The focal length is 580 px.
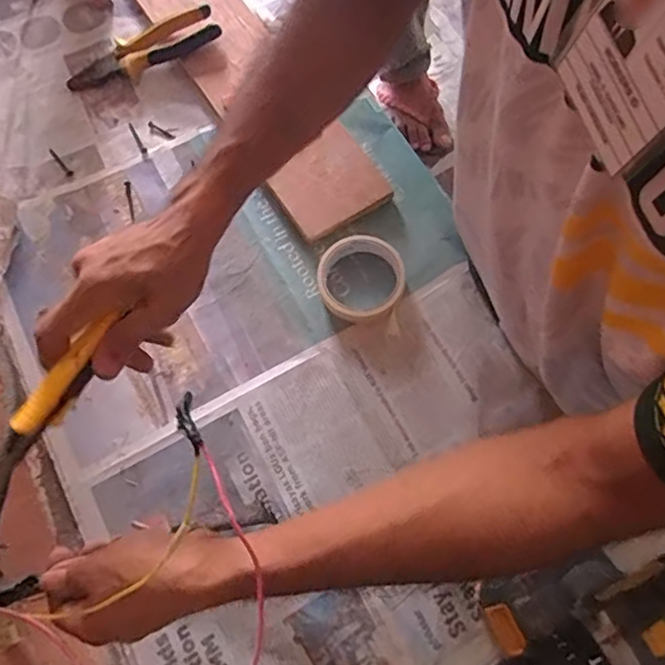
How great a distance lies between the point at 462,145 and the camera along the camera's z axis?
0.43 meters

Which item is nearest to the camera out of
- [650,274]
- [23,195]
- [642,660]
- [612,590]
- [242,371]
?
[650,274]

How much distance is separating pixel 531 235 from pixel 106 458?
1.449ft

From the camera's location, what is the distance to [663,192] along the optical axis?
0.22 meters

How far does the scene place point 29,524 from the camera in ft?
1.82

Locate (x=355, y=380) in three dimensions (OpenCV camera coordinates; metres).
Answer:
(0.024, 0.048, 0.590)

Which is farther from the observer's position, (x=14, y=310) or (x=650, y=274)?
(x=14, y=310)

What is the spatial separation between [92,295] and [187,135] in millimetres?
350

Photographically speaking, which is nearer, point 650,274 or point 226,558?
point 650,274

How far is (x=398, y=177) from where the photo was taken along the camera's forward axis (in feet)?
2.17

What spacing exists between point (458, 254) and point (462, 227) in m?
0.11

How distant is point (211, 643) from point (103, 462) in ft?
0.63

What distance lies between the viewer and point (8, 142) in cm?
68.8

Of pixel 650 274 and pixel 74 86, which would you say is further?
pixel 74 86

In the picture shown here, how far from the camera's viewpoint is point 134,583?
37.7 centimetres

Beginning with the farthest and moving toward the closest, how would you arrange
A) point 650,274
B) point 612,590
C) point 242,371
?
point 242,371
point 612,590
point 650,274

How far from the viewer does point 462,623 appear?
514mm

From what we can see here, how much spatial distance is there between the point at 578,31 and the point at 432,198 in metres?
0.42

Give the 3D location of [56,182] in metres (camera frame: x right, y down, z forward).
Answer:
(-0.318, -0.175, 0.694)

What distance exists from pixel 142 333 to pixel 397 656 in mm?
353

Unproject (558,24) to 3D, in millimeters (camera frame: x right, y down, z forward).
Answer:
(99, -134, 242)

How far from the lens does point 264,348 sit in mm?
609

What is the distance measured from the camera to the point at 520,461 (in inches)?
13.23
